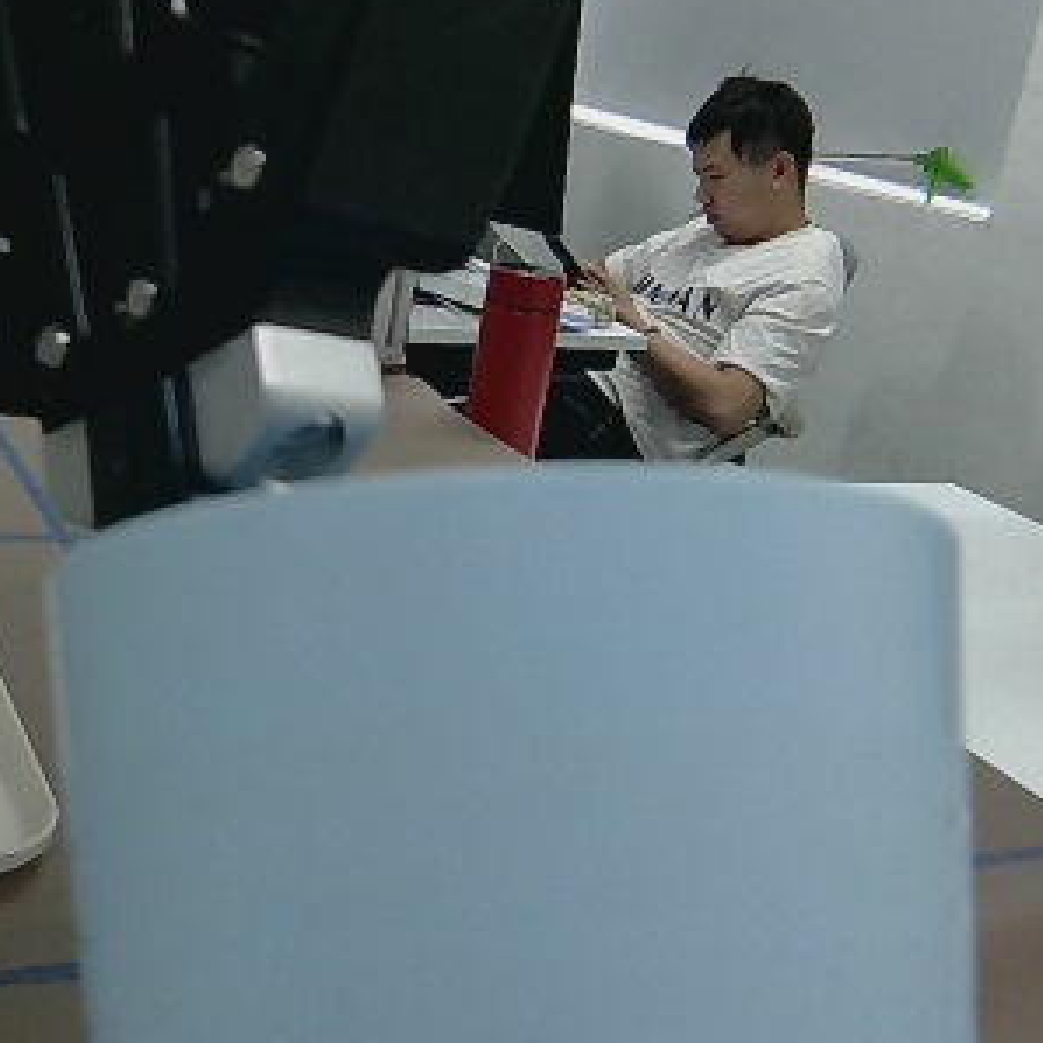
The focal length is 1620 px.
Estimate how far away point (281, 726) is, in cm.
12.8
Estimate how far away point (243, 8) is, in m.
0.172
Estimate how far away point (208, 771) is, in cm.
13.2
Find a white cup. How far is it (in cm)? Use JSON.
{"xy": [523, 810], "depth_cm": 12.2}
